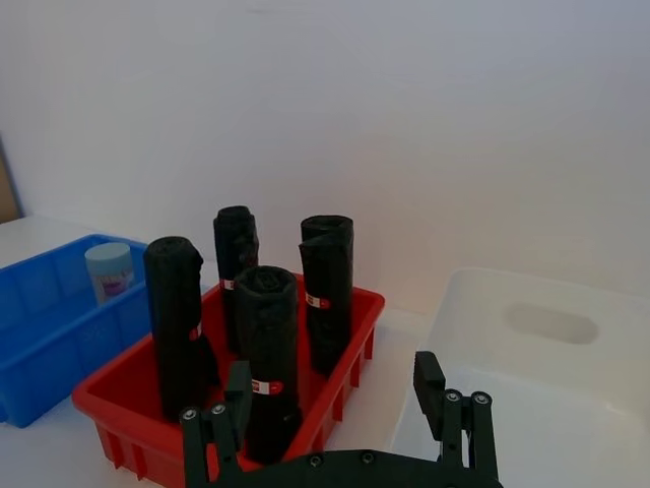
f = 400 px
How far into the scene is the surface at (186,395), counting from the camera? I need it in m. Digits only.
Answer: 0.340
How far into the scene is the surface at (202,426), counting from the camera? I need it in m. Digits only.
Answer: 0.140
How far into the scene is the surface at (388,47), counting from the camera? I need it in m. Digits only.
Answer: 0.416
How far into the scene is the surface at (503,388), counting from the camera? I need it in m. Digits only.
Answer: 0.390
